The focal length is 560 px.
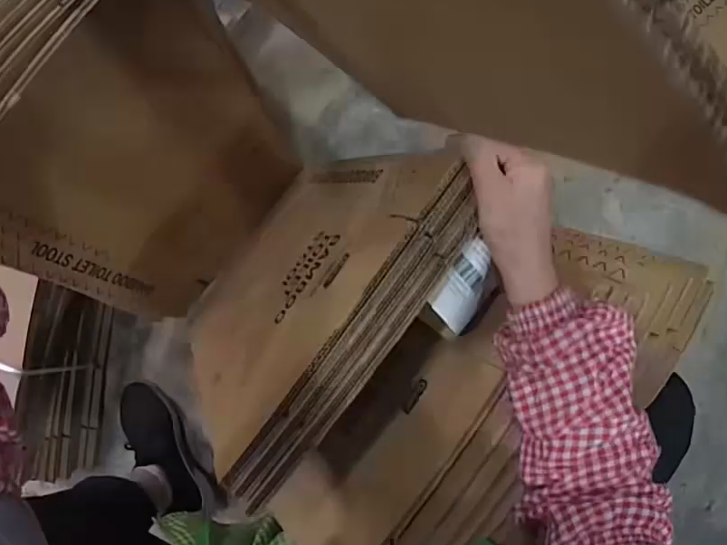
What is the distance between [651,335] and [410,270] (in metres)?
0.242

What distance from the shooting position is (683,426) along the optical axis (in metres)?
0.464

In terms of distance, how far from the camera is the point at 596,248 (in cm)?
56.3

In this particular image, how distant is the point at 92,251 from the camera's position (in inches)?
23.02

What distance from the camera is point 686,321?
0.456 meters

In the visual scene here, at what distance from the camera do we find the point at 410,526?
0.438 metres

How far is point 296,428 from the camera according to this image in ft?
1.287

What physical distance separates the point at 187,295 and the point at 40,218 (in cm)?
36.9

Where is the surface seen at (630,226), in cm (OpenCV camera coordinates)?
(47.3, -8.2, 89.9)

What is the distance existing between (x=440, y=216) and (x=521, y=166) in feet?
0.234

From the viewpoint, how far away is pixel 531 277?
386 millimetres

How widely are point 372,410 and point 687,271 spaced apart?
1.123 feet

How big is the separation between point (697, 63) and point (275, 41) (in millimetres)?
832

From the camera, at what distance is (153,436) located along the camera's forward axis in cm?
79.1

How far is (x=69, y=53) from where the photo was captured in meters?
0.398

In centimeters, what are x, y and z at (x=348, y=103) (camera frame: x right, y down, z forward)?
(-2.1, -28.1, 89.8)

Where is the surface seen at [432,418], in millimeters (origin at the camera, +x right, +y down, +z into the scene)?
(62, 127, 475)

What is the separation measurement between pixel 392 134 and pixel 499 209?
1.696 ft
